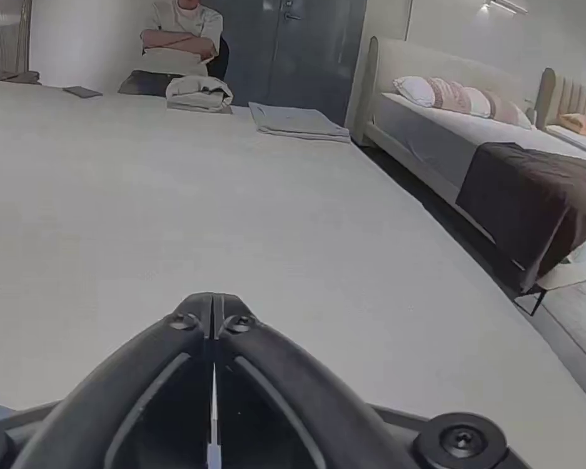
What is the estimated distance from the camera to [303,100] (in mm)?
2839

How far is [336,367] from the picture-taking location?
35.4cm

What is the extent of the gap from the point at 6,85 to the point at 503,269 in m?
2.253

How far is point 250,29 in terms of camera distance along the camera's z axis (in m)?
2.410

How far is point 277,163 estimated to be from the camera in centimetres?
80.0

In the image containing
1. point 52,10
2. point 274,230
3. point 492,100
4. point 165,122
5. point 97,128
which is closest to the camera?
point 274,230

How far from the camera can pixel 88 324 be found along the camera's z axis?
1.021 feet

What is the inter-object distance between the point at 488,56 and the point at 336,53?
5.518 ft

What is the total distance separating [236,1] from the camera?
7.421 feet

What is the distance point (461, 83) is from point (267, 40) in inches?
69.71

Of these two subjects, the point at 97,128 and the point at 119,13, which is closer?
the point at 97,128

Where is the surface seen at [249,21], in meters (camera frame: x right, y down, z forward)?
(-0.290, -1.623, 2.374)

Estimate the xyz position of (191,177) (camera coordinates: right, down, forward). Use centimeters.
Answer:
(-19.1, -10.4, 64.7)

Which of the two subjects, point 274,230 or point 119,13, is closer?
point 274,230

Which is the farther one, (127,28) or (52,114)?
(127,28)

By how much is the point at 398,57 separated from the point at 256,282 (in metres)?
2.767

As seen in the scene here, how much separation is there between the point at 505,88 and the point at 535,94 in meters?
0.791

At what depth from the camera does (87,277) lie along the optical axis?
0.362 m

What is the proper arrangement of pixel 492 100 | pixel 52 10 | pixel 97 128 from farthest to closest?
pixel 492 100 → pixel 52 10 → pixel 97 128

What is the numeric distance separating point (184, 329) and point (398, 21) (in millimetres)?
3264

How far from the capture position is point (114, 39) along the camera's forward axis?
214.8 centimetres

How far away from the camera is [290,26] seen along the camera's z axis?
2473mm

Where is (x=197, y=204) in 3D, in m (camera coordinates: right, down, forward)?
(-0.156, -0.047, 0.567)
